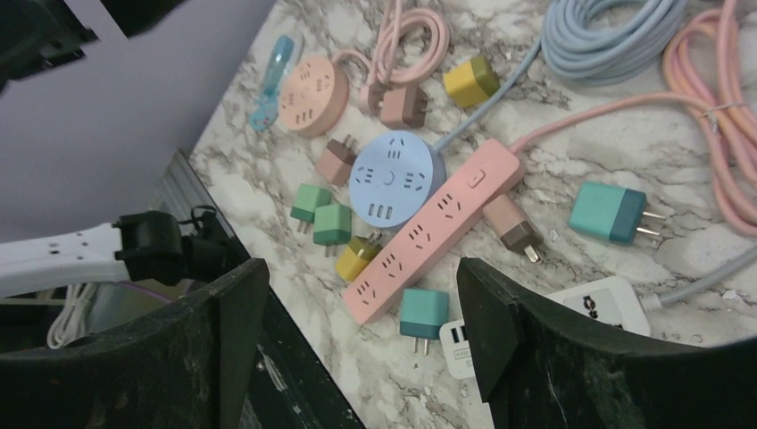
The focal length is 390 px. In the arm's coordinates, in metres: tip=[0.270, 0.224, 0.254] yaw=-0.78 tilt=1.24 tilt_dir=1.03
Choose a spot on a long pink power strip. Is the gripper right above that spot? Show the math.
Long pink power strip: at (490, 173)
Where the gripper would land: (526, 301)
Error right in the image ≈ -0.013 m
Error up in the image ≈ 0.113 m
Image right, in the arm's axes = (cos(yaw), sin(yaw)) = (cos(-0.78), sin(-0.78)) = (0.711, -0.703)
Image up, in the arm's axes = (-sin(yaw), cos(yaw)) = (0.703, 0.711)
Move = error right · image right + error up · image up = -0.013 · (0.711, -0.703) + 0.113 · (0.703, 0.711) = (0.070, 0.089) m
Goal = tip + move = (0.270, 0.224) + (0.070, 0.089) = (0.340, 0.313) m
Distance to move = √(0.070² + 0.089²) = 0.113 m
Lined up (within 0.02 m)? 0.113 ≥ 0.02, so no
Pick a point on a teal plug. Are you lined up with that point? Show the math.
Teal plug: at (608, 206)
Where the gripper would land: (526, 301)
Error right in the image ≈ 0.075 m
Error up in the image ≈ 0.066 m
Image right, in the arm's axes = (cos(yaw), sin(yaw)) = (cos(-0.78), sin(-0.78)) = (0.711, -0.703)
Image up, in the arm's axes = (-sin(yaw), cos(yaw)) = (0.703, 0.711)
Move = error right · image right + error up · image up = 0.075 · (0.711, -0.703) + 0.066 · (0.703, 0.711) = (0.100, -0.006) m
Goal = tip + move = (0.270, 0.224) + (0.100, -0.006) = (0.370, 0.218) m
Distance to move = √(0.100² + (-0.006)²) = 0.100 m
Lined up (within 0.02 m)? 0.100 ≥ 0.02, so no
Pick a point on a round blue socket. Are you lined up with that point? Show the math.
Round blue socket: at (398, 174)
Where the gripper would land: (526, 301)
Error right in the image ≈ -0.111 m
Error up in the image ≈ 0.135 m
Image right, in the arm's axes = (cos(yaw), sin(yaw)) = (cos(-0.78), sin(-0.78)) = (0.711, -0.703)
Image up, in the arm's axes = (-sin(yaw), cos(yaw)) = (0.703, 0.711)
Move = error right · image right + error up · image up = -0.111 · (0.711, -0.703) + 0.135 · (0.703, 0.711) = (0.016, 0.174) m
Goal = tip + move = (0.270, 0.224) + (0.016, 0.174) = (0.286, 0.398) m
Distance to move = √(0.016² + 0.174²) = 0.175 m
Lined up (within 0.02 m)? 0.175 ≥ 0.02, so no
